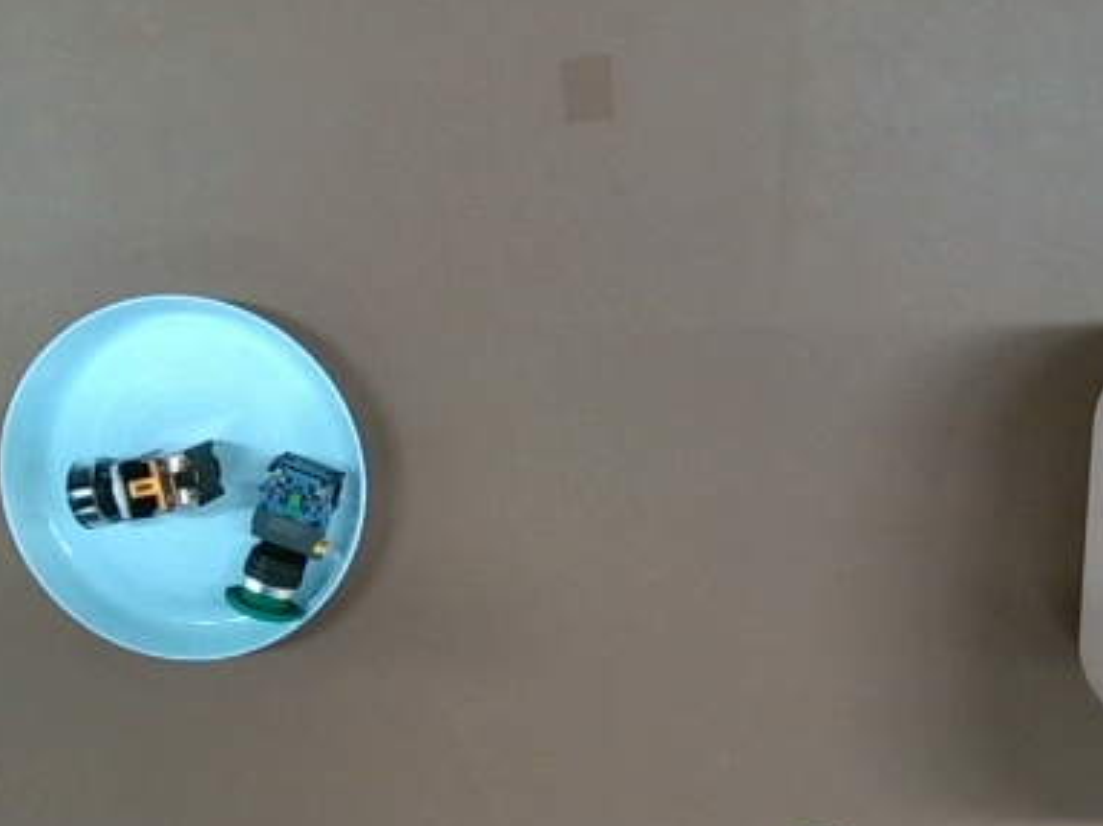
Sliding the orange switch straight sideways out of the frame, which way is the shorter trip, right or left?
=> left
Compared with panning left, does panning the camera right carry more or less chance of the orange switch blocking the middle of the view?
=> less
